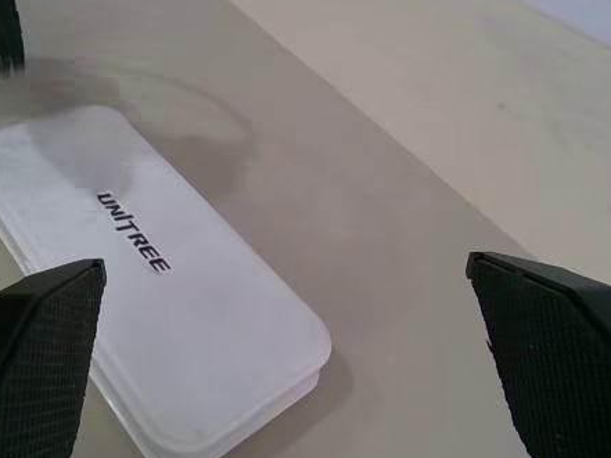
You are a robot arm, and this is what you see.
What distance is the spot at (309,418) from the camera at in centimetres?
22.5cm
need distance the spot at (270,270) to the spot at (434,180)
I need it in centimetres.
16.1cm
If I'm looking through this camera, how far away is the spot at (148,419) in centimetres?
19.3cm
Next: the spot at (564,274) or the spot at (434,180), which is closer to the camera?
the spot at (564,274)
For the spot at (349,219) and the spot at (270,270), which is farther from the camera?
the spot at (349,219)
